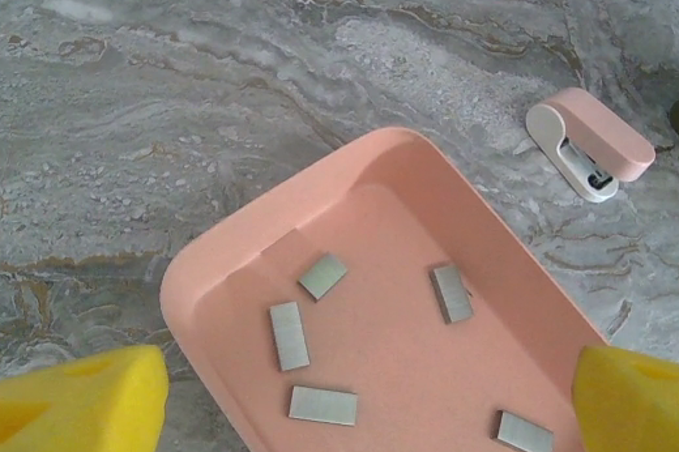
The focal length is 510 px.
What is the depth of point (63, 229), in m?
0.216
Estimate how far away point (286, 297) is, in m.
0.225
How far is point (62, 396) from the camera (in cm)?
7.0
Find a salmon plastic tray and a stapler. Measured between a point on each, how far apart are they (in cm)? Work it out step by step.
Salmon plastic tray: at (387, 207), depth ≈ 25.5 cm
Stapler: at (586, 141), depth ≈ 27.5 cm
Offset in the image plane ≈ 11.4 cm
Depth offset = 27.5 − 25.5 = 2.0 cm
Total distance = √(offset in the image plane² + depth offset²) = √(11.4² + 2.0²) = 11.6 cm
